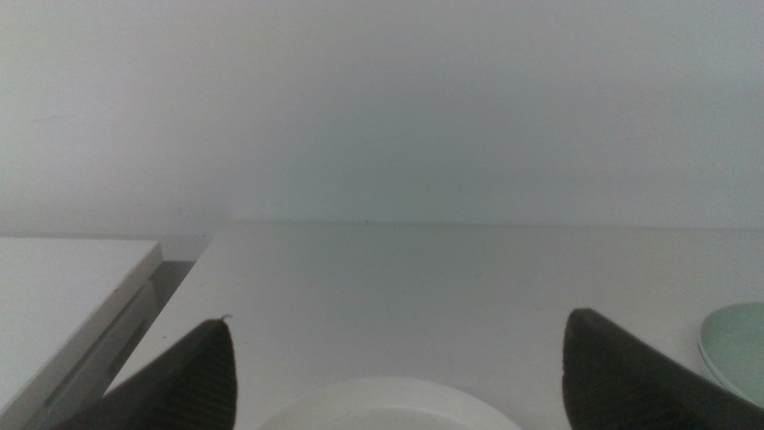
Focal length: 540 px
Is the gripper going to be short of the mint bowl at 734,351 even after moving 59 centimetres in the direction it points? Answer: No
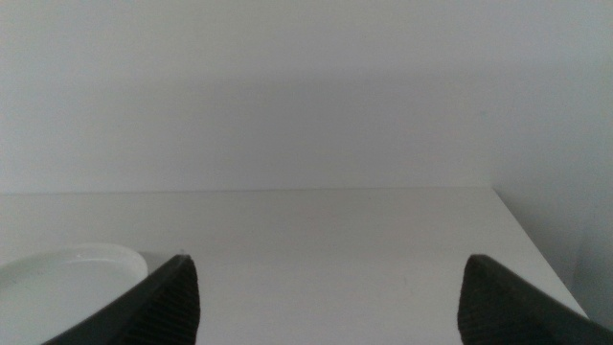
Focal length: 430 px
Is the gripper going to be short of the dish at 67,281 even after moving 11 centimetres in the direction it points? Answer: Yes
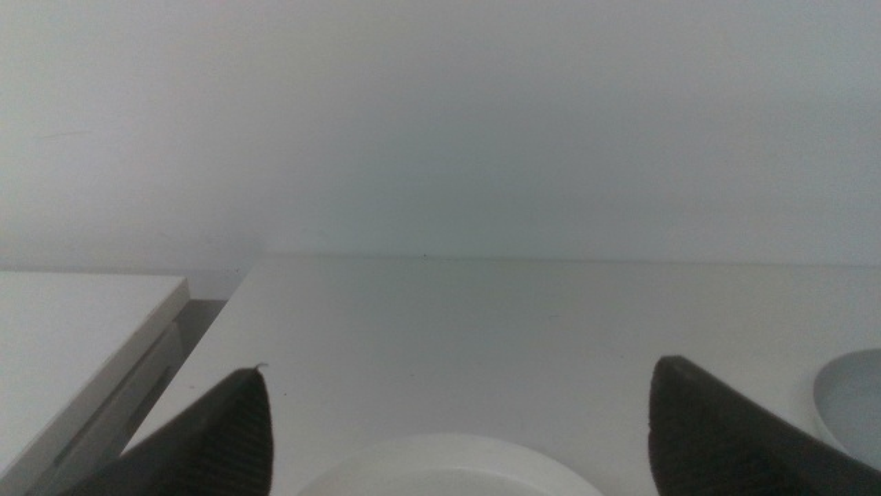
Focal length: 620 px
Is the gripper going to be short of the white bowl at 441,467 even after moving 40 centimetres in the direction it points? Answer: No
